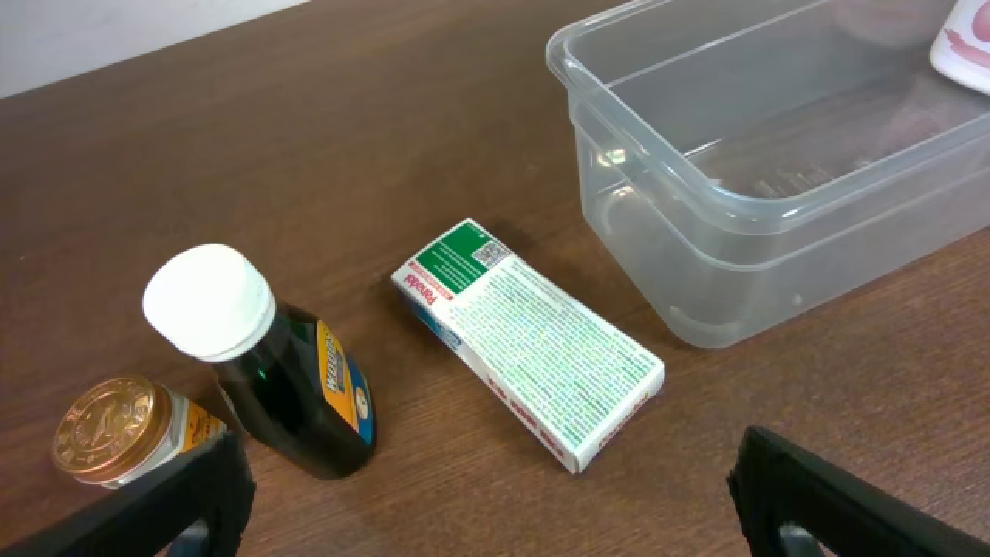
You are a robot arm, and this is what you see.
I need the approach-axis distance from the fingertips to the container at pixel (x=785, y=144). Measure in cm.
22.7 cm
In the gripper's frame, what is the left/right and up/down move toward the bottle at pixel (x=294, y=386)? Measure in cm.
left by 6.6 cm, down by 3.1 cm
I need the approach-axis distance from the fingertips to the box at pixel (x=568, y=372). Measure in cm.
9.1 cm
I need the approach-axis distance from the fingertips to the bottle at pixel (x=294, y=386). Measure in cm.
6.1 cm
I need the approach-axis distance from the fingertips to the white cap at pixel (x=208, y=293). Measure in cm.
5.1 cm
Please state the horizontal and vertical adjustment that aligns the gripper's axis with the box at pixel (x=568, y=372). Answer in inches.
right by 1.1 in, down by 1.9 in
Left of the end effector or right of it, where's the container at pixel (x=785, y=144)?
right
